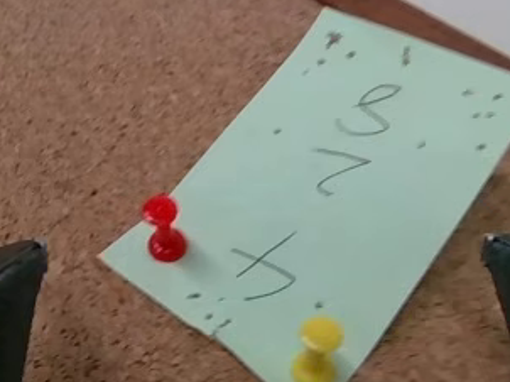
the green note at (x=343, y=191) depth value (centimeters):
13.4
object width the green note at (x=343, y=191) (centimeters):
5.1
